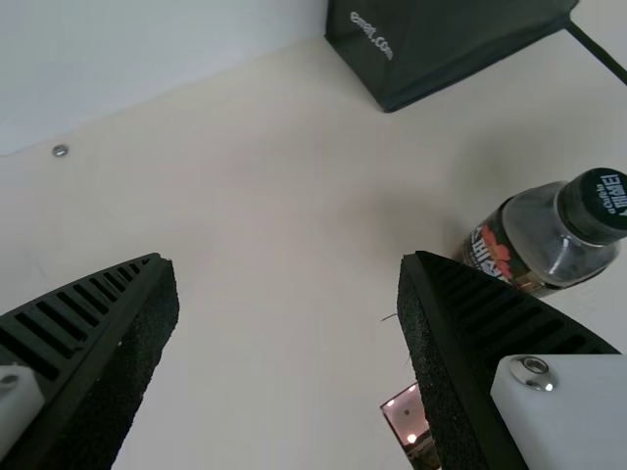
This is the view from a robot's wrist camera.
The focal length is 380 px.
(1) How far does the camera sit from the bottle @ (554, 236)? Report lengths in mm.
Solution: 223 millimetres.
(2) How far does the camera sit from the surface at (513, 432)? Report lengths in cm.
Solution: Its depth is about 6.1 centimetres.
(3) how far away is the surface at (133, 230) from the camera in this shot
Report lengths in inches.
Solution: 13.8 inches from the camera.
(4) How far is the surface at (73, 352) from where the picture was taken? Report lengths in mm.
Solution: About 77 millimetres from the camera.
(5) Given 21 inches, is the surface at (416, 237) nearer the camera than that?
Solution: Yes.
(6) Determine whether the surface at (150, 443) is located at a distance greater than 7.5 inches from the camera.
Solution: Yes.
